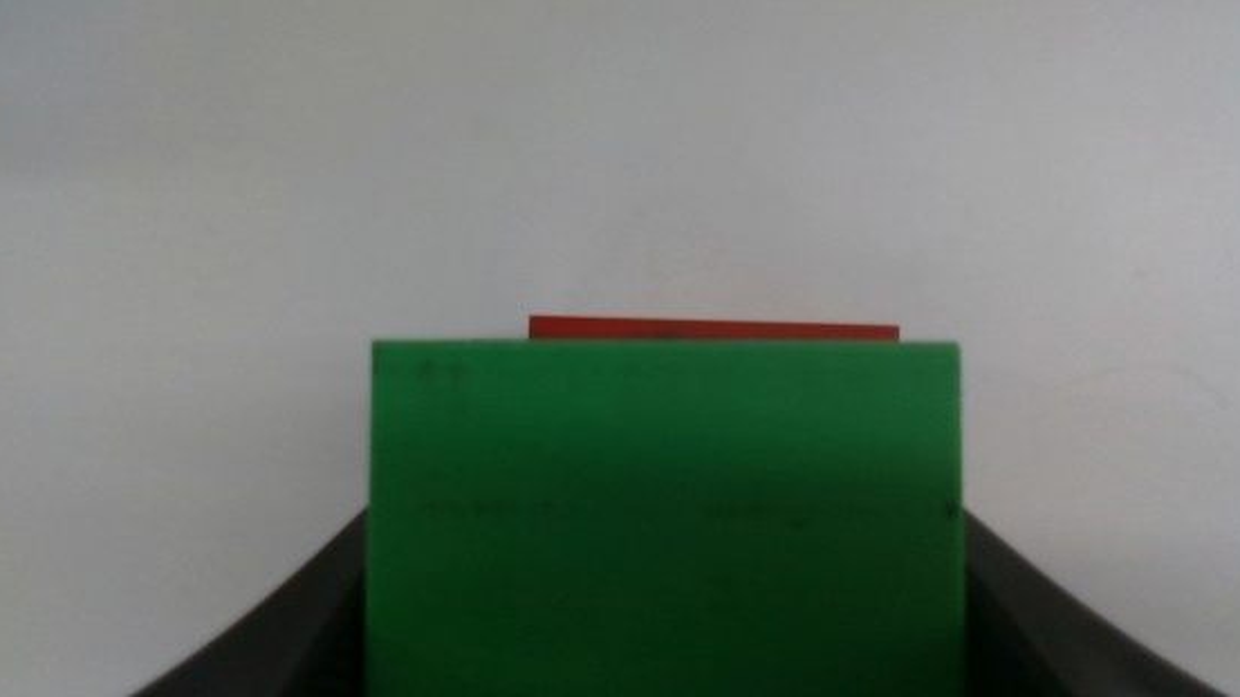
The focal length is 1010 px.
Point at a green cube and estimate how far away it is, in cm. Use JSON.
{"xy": [667, 514], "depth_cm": 8.3}
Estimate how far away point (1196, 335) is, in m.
0.173
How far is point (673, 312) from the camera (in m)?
0.173
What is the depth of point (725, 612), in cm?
8.2
